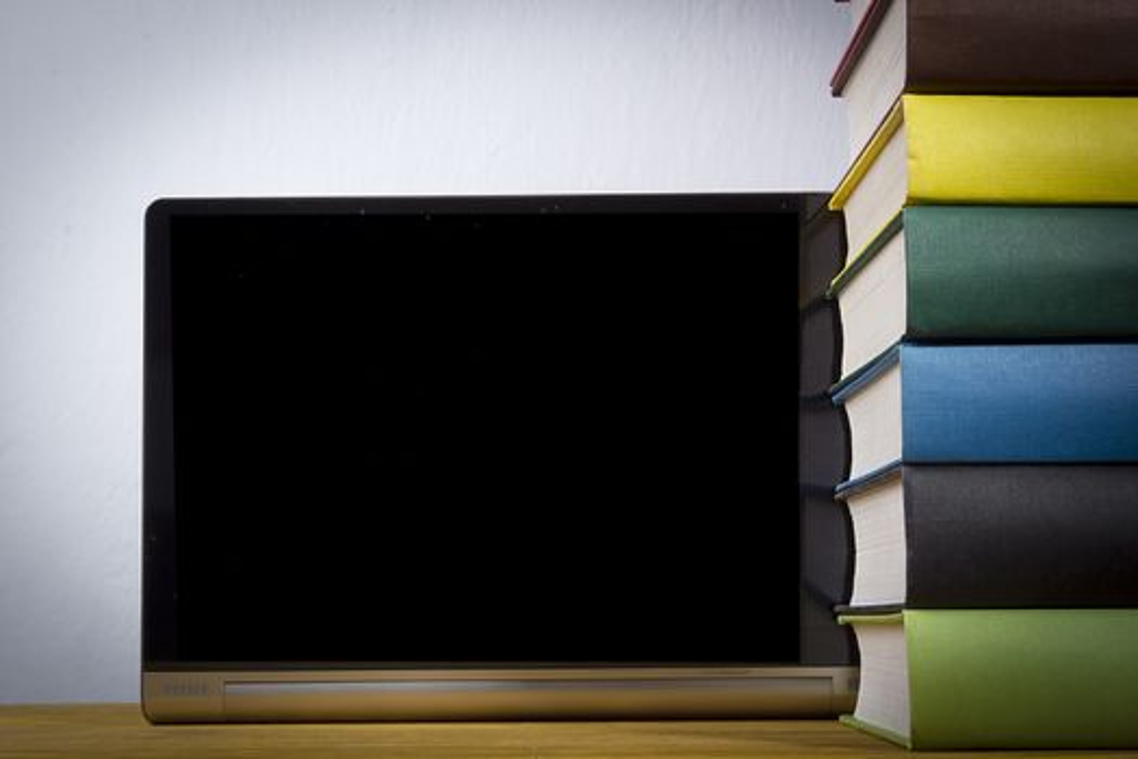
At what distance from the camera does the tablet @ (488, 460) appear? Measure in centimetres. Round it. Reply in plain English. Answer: About 75 cm from the camera.
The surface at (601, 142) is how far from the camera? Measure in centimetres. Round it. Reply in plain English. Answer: Close to 96 cm.
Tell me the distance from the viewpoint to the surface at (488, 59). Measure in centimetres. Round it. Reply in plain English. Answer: It's about 96 cm away.
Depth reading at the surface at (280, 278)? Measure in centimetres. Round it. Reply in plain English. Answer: About 76 cm from the camera.
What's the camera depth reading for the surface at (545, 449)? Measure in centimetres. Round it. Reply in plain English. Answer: 75 cm.
